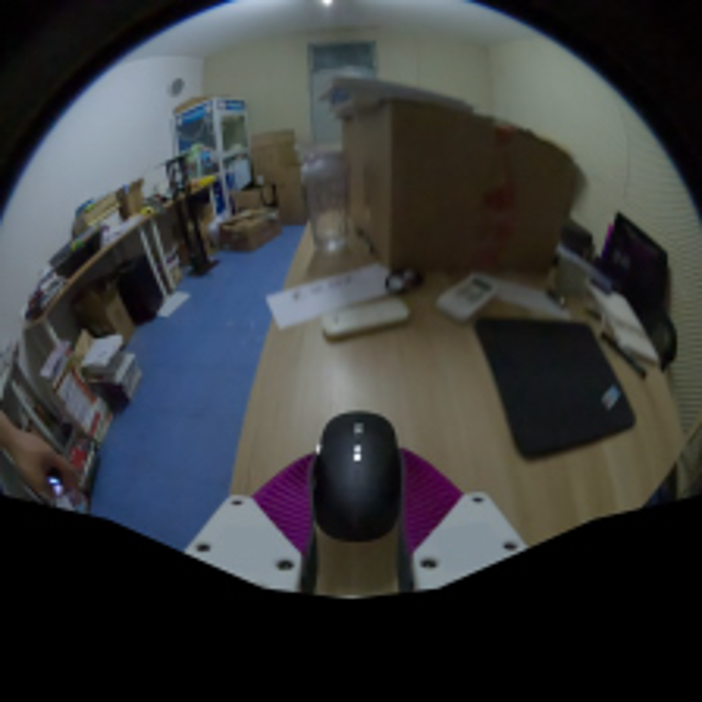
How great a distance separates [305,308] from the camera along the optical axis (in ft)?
1.325

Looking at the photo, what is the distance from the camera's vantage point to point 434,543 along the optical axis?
0.228 feet

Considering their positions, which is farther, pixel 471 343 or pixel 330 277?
pixel 330 277

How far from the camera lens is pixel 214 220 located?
236.9cm

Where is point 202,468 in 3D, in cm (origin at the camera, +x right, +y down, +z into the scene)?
(-59.7, 47.2, 90.1)

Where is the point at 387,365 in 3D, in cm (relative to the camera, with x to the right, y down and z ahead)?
(4.1, 1.7, 31.8)

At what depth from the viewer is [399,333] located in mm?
358

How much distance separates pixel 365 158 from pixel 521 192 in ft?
1.008

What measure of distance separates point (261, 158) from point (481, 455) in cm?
330.1

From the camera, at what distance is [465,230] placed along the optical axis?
1.360 feet

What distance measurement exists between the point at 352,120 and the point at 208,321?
4.958 feet

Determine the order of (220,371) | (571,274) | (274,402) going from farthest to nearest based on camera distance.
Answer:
(220,371), (571,274), (274,402)

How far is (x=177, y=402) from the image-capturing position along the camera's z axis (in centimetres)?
113.5

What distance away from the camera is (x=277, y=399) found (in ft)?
0.938

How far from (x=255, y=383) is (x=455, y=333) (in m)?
0.265

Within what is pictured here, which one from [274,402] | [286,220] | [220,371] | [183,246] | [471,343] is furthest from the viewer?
[286,220]

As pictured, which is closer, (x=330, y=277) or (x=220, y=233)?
(x=330, y=277)

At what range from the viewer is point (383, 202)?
0.408 meters

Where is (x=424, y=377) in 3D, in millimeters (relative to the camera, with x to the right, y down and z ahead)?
(83, 31, 303)

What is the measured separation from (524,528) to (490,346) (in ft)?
0.758

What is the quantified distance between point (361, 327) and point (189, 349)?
143.0cm

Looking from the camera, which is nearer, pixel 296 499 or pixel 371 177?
pixel 296 499

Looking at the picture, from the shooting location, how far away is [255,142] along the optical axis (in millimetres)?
2253
